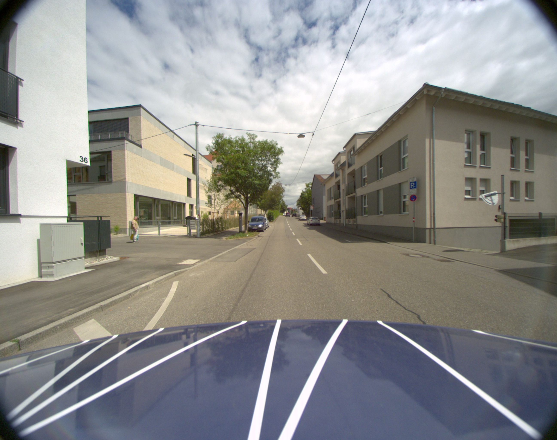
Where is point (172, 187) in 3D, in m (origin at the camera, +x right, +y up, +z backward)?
(-12.52, 4.05, -22.87)

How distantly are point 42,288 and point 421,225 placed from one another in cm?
1531

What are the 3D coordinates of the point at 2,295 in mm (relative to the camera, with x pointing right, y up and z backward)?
(-5946, -1576, -4197)

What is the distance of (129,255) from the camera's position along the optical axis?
907 cm

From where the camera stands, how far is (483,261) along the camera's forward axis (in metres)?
7.05

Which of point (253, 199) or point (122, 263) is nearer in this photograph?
point (122, 263)

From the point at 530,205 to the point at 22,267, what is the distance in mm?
25426

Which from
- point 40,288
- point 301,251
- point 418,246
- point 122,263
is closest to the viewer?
point 40,288

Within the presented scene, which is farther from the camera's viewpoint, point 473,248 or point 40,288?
point 473,248

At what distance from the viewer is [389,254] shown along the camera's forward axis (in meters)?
8.81

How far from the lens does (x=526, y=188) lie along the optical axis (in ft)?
45.5

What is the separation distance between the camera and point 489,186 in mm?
12371

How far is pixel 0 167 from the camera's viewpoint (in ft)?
14.5

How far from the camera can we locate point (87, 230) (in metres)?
6.25

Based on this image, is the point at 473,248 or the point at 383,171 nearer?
the point at 473,248

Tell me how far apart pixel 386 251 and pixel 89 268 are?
1187cm

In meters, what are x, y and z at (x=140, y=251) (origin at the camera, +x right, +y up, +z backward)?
(-7.15, -1.48, -10.09)

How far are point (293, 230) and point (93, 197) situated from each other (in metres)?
18.7

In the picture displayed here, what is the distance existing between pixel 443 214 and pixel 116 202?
23.4 metres

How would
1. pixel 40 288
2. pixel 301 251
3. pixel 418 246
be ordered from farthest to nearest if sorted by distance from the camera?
pixel 418 246, pixel 301 251, pixel 40 288

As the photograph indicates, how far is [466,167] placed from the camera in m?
11.6

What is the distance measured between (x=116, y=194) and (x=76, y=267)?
13914 millimetres

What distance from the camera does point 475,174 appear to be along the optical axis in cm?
1189
